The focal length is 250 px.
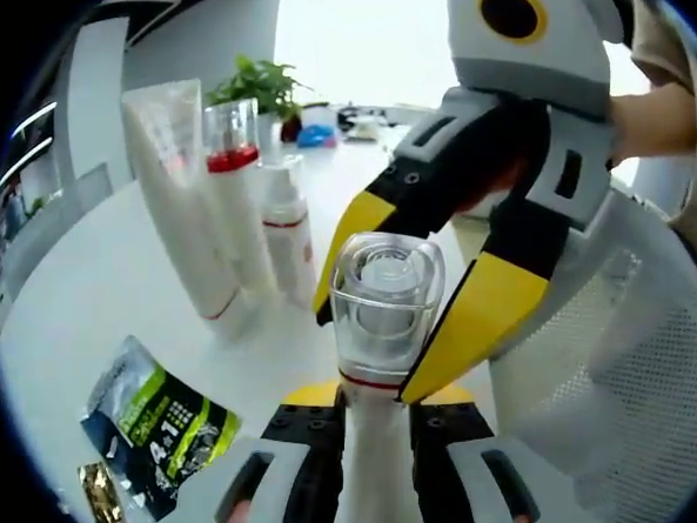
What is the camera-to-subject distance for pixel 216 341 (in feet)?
0.57

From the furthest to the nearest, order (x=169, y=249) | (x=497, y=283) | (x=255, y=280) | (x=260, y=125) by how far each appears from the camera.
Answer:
(x=260, y=125) → (x=255, y=280) → (x=169, y=249) → (x=497, y=283)

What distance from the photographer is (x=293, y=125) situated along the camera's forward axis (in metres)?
0.80

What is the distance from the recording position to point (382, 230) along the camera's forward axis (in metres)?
0.08

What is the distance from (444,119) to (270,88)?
82.8cm

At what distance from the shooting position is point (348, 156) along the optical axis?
2.043 ft

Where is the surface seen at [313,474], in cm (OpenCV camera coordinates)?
(-1.1, 5.6, 4.8)

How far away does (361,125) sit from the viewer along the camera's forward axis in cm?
89.7

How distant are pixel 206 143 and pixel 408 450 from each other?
0.758 feet

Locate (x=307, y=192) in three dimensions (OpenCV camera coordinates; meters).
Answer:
(-0.072, -0.119, 0.415)

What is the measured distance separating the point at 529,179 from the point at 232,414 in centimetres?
19.5

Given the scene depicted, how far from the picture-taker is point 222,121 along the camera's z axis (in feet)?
0.43

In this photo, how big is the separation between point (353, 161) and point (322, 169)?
0.322ft

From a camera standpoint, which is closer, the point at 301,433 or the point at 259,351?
the point at 301,433

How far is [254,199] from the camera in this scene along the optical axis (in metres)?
0.17

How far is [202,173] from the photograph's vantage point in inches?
4.88

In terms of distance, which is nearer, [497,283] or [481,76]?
[497,283]

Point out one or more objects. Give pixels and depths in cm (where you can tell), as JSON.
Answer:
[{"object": "white table", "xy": [98, 292]}, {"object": "clear cap", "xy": [386, 297]}, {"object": "white tube", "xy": [182, 198], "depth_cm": 11.1}, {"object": "white mesh chair", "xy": [627, 374]}, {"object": "potted plant", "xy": [262, 89], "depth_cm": 65.1}, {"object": "red-collared pump bottle", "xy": [241, 186], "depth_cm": 15.4}]
